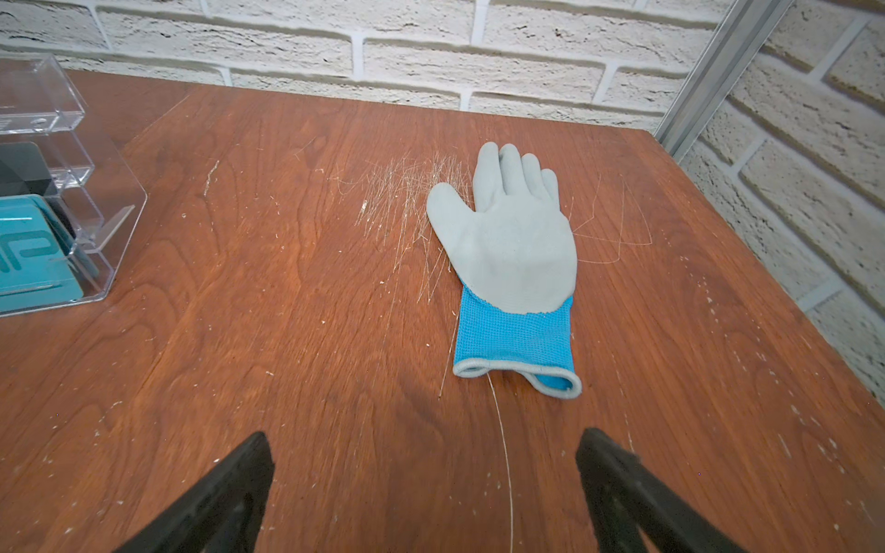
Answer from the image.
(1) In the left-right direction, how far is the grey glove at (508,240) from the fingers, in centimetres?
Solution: 6.6 cm right
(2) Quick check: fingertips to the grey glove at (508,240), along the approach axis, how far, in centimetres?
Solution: 15.9 cm
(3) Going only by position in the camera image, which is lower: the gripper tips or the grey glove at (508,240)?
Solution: the gripper tips
